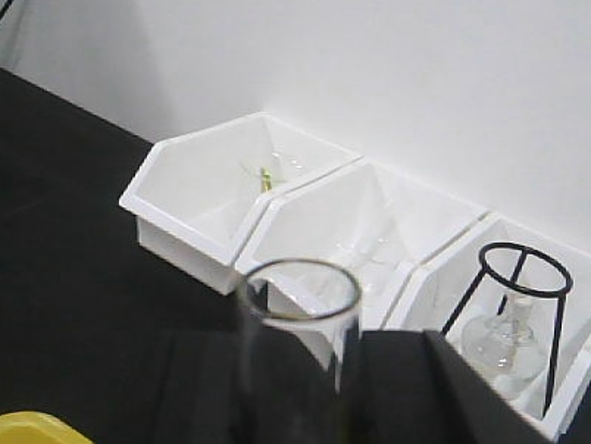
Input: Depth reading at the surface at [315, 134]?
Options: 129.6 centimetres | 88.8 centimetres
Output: 88.8 centimetres
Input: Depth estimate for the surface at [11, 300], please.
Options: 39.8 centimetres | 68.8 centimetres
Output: 68.8 centimetres
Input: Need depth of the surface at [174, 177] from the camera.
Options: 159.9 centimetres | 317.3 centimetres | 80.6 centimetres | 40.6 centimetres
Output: 80.6 centimetres
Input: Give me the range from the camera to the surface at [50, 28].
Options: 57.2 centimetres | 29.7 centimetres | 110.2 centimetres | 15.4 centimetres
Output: 110.2 centimetres
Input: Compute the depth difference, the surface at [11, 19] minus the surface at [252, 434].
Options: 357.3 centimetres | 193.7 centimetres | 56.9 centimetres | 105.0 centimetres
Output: 105.0 centimetres
